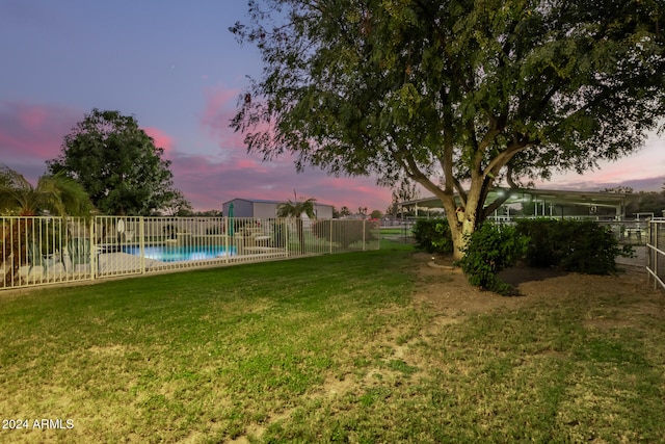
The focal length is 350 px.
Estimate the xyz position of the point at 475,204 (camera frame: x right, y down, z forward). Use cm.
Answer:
(427, -53, 1055)

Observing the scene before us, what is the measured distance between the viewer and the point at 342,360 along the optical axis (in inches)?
161

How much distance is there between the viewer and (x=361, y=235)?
63.7 feet

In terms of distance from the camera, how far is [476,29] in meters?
7.42

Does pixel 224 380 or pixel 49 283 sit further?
pixel 49 283

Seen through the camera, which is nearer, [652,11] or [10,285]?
[652,11]

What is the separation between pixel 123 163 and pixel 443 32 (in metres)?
19.2

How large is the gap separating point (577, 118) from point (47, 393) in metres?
10.0

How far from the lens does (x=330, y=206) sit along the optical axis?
42.8 metres

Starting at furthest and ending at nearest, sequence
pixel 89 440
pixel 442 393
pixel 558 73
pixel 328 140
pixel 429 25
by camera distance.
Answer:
pixel 328 140 → pixel 429 25 → pixel 558 73 → pixel 442 393 → pixel 89 440

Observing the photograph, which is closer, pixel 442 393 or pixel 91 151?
pixel 442 393

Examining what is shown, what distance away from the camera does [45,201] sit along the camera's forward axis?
360 inches

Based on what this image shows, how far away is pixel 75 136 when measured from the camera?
20172 millimetres

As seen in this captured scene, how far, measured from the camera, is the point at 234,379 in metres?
3.58

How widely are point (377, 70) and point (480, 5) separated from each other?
119 inches

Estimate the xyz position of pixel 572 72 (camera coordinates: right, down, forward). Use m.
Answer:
(4.86, -3.03, 7.16)

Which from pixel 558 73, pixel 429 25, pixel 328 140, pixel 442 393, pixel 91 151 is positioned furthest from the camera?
pixel 91 151

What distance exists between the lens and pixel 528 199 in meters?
24.3

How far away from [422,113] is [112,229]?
383 inches

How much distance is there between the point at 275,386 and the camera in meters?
3.42

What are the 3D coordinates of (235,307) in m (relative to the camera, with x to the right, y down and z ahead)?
(-1.85, 1.62, 6.72)

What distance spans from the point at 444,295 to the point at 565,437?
4.93 metres

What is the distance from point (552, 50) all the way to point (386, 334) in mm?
5741
